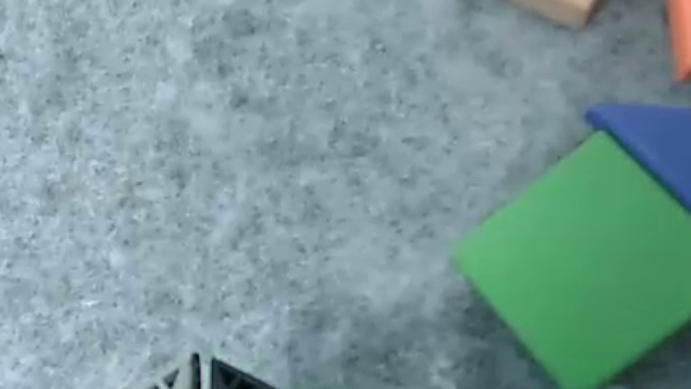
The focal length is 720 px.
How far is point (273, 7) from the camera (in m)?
0.163
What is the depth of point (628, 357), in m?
0.125
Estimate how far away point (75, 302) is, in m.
0.164
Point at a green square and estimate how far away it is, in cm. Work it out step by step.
Location: (596, 267)
Opposite edges: (515, 329), (676, 202)
Span in pixels = sqrt((676 - 515)^2 + (329 - 202)^2) = 205 px
True span: about 3.5 cm
Distance = focal length * true span / span in pixels = 720 * 3.5 / 205 = 12.3 cm
